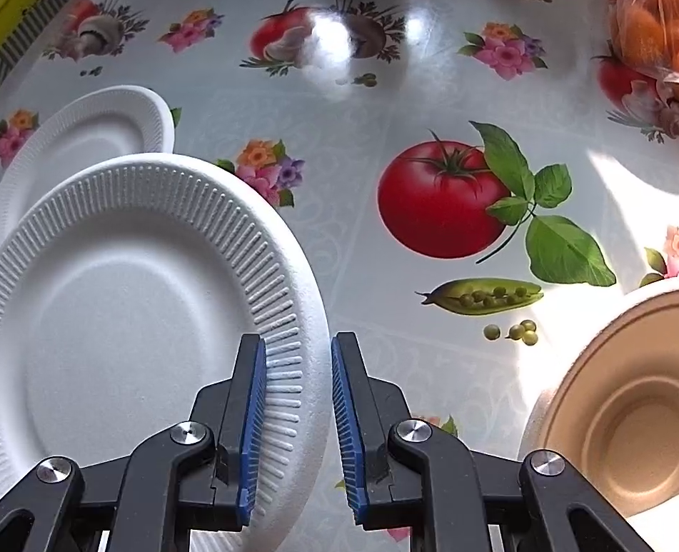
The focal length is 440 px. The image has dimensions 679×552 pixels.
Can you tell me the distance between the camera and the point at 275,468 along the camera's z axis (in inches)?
4.52

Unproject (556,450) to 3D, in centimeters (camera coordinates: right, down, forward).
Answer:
(8.4, 6.8, 14.6)

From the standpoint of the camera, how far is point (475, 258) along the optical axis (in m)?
0.204

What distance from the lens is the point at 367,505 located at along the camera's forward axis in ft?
0.229

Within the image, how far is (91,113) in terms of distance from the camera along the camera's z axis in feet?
0.919

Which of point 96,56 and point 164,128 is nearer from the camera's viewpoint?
point 164,128

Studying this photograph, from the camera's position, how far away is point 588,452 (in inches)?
6.33

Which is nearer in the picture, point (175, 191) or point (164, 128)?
point (175, 191)

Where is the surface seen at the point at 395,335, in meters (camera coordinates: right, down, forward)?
(0.026, 0.027, 0.199)

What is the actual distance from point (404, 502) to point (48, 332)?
152 millimetres

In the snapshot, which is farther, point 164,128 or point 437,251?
point 164,128

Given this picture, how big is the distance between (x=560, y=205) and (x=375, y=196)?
97mm

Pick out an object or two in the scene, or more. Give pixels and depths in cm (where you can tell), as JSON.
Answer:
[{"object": "beige pulp bowl", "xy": [671, 405]}, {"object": "floral vinyl tablecloth", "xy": [435, 91], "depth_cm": 24.0}]

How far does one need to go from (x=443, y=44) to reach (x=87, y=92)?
28.9cm

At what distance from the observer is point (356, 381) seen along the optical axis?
99mm

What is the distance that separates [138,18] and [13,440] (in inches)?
14.70

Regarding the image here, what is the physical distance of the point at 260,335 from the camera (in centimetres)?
12.0

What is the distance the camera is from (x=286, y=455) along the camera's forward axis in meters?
0.115
